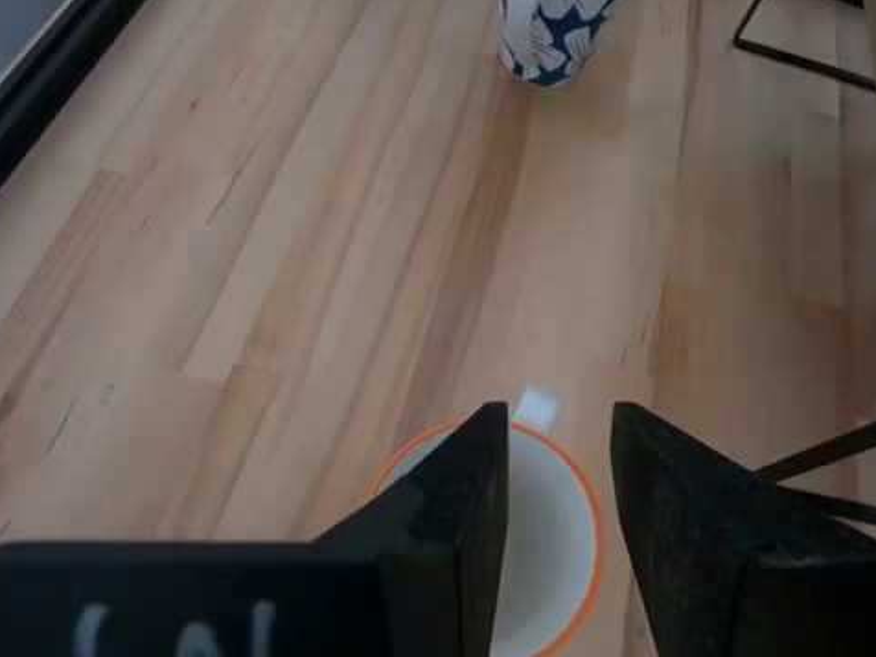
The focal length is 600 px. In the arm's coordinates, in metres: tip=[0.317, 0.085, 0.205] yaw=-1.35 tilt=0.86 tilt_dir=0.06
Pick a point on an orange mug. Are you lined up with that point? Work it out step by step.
Orange mug: at (540, 545)
Going straight down, the gripper lands at: (461, 574)
Error right in the picture ~ 0.021 m
Error up in the picture ~ 0.000 m
Picture right, in the arm's axes = (cos(yaw), sin(yaw)) = (cos(-1.35), sin(-1.35)) = (0.219, -0.976)
Picture up, in the arm's axes = (-sin(yaw), cos(yaw)) = (0.976, 0.219)
Move = error right * picture right + error up * picture up = 0.021 * (0.219, -0.976) + 0.000 * (0.976, 0.219) = (0.005, -0.020) m
New position = tip + move = (0.317, 0.085) + (0.005, -0.020) = (0.322, 0.065) m
Distance to move = sqrt(0.005**2 + (-0.020)**2) = 0.021 m
Lined up (within 0.02 m)? 0.021 >= 0.02, so no
